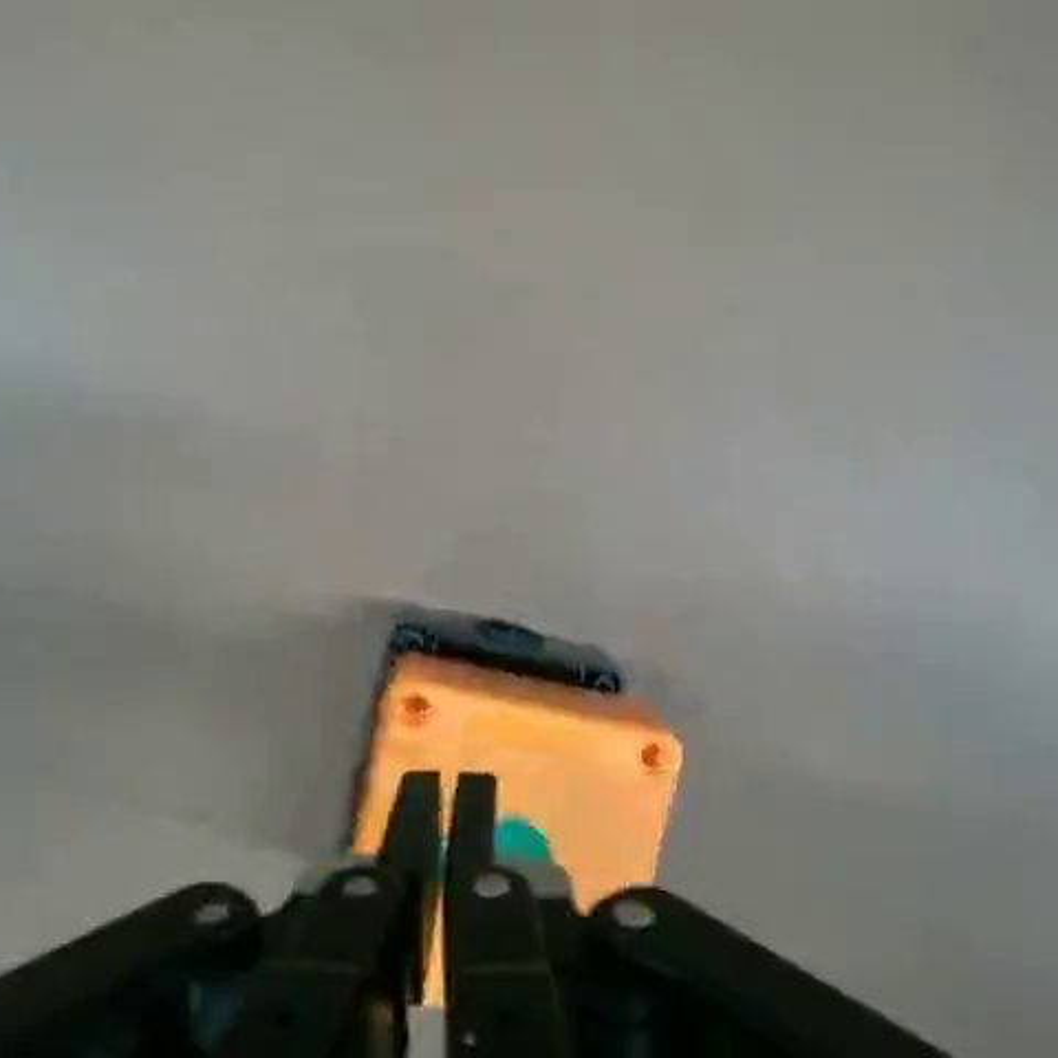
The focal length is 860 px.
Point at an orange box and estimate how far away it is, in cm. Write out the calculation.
Position in the image: (585, 761)
Opposite edges: (370, 755), (666, 815)
Size in pixels = √((666 − 370)² + (815 − 755)²) = 302 px
True size ≈ 6.8 cm
Distance = focal length × true size ÷ size in pixels = 860 × 6.8 ÷ 302 = 19.4 cm
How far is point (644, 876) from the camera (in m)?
0.196
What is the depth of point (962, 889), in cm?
29.7
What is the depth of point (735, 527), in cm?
28.5
